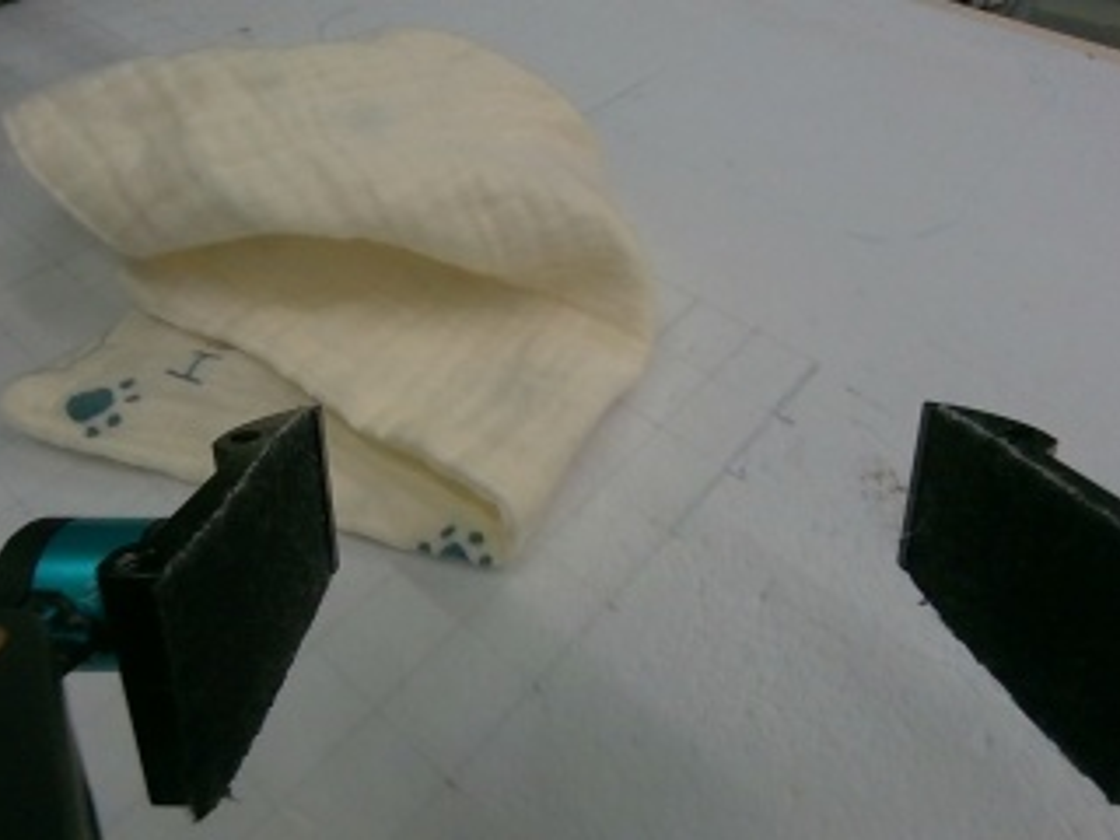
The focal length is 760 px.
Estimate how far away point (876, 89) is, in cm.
31.4
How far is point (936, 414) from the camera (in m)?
0.093
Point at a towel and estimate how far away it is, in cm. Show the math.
Position in the image: (341, 194)
Edges: (31, 174), (645, 357)
Span in the image = √((645 - 31)² + (357 - 174)²) = 641 px
Actual span ≈ 15.4 cm
Distance = focal length × actual span / span in the image = 760 × 15.4 / 641 = 18.3 cm
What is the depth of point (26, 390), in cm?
19.1
